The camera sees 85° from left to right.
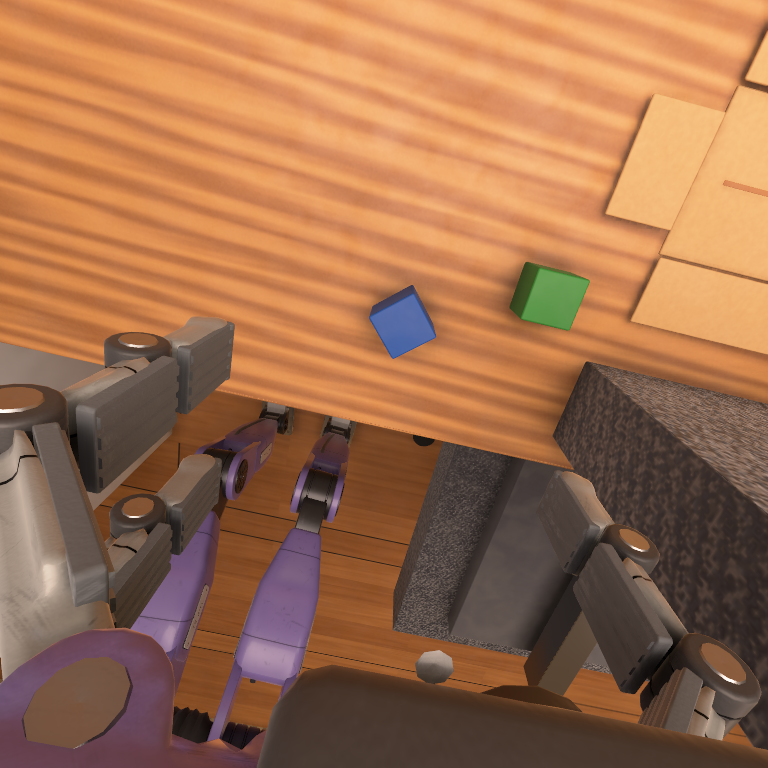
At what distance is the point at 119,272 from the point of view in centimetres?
40.6

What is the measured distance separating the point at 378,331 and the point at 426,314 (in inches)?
1.85

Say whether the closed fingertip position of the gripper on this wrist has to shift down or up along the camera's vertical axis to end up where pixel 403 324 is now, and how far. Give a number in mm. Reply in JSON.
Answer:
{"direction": "up", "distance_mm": 80}

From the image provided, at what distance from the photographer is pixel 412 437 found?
1.322 metres

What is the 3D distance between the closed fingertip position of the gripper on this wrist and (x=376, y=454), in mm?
1217

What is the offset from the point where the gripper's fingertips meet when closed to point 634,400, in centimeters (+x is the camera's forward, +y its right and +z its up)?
(18.4, 19.9, 1.5)

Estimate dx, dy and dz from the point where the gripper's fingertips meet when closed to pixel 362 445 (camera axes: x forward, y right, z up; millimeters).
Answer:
(1190, -70, -168)

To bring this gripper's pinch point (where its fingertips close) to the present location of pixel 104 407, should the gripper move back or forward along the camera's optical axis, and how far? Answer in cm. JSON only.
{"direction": "back", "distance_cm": 7.1}

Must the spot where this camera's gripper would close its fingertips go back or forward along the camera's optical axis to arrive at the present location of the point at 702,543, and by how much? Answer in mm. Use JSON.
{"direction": "forward", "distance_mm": 92}

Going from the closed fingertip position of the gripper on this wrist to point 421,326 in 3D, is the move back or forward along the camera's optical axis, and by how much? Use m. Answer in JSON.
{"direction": "forward", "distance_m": 0.216}

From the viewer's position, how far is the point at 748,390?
16.73 inches

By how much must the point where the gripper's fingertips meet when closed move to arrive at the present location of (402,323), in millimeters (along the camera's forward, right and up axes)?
(216, 15, 81)

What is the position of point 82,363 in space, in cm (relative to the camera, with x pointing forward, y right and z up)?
(85.2, -61.1, 4.2)

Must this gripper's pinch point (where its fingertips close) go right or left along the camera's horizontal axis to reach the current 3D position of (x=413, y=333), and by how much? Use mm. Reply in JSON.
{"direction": "right", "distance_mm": 25}

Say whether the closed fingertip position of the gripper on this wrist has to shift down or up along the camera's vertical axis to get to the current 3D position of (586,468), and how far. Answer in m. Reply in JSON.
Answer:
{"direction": "down", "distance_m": 0.048}

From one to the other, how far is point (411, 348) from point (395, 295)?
54mm

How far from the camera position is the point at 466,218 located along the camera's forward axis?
14.71 inches

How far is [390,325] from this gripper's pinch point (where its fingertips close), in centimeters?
23.1

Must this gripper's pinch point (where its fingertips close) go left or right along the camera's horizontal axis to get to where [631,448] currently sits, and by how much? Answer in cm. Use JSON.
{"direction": "right", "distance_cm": 18.9}
